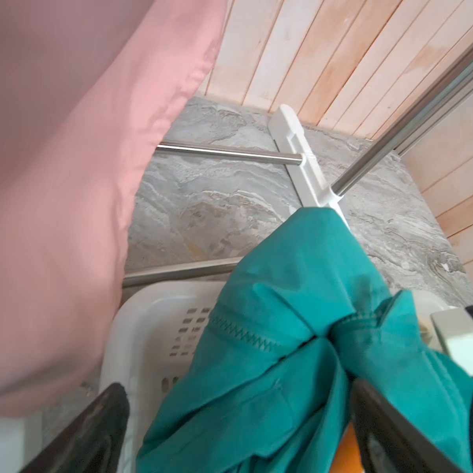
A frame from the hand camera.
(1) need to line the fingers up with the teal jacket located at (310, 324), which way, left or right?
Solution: right
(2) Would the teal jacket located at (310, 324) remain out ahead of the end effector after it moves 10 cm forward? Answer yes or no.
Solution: No
